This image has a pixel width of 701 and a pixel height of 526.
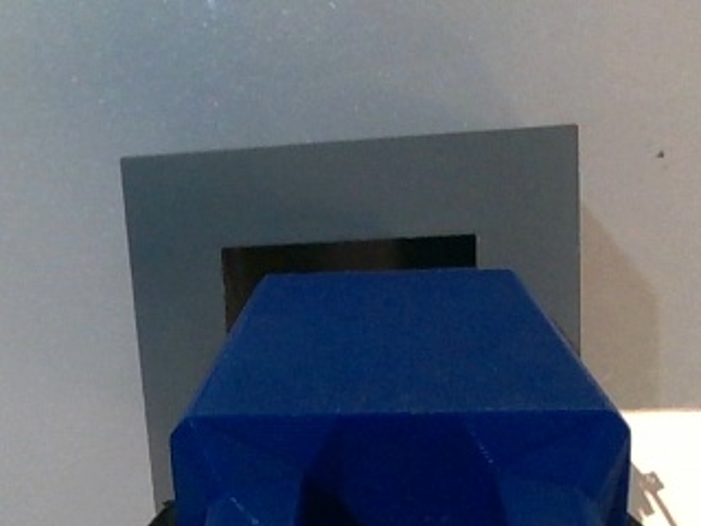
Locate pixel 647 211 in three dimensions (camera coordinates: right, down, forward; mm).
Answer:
(81, -14, 243)

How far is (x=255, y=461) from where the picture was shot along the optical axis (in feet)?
0.27

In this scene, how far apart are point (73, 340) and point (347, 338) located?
0.18 meters

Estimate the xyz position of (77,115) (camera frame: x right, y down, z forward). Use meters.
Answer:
(-0.081, -0.043, 0.261)

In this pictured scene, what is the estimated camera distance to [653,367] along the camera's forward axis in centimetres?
24.5

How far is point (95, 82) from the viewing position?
0.852ft

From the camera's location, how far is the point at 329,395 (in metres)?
0.09

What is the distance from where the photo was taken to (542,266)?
0.550ft

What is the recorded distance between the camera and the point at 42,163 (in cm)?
26.3

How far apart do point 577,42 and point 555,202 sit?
0.09m

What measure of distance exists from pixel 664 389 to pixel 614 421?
0.17 meters

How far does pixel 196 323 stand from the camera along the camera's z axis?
0.574 ft

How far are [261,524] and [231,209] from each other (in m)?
0.10

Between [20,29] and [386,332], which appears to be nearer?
[386,332]

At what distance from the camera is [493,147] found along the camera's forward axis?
0.548 feet

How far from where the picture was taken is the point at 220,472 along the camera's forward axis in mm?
80

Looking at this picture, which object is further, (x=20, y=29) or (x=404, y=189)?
(x=20, y=29)

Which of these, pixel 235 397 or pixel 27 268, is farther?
pixel 27 268

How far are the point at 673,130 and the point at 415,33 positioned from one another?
75 millimetres

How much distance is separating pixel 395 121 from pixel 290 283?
0.12 meters

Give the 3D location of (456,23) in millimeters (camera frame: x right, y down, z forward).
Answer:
(29, -65, 246)

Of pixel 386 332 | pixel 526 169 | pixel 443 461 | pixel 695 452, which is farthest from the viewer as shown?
pixel 695 452

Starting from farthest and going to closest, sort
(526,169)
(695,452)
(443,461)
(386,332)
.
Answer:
(695,452)
(526,169)
(386,332)
(443,461)
